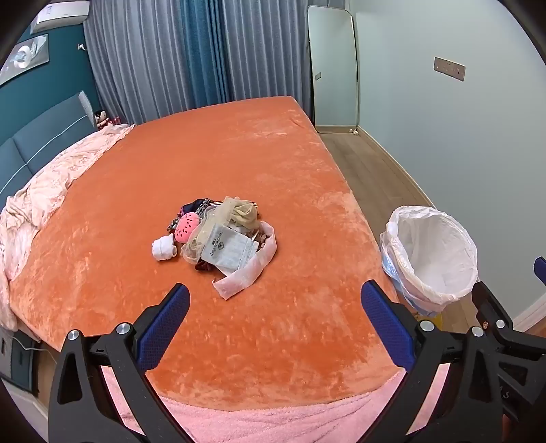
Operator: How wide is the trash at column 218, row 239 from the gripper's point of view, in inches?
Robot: 3.3
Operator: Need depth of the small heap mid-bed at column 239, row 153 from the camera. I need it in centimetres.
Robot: 75.4
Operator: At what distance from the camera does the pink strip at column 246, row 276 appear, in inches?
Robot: 14.4
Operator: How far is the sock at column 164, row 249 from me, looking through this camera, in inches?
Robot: 16.1
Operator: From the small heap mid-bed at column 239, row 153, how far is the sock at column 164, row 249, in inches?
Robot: 18.8
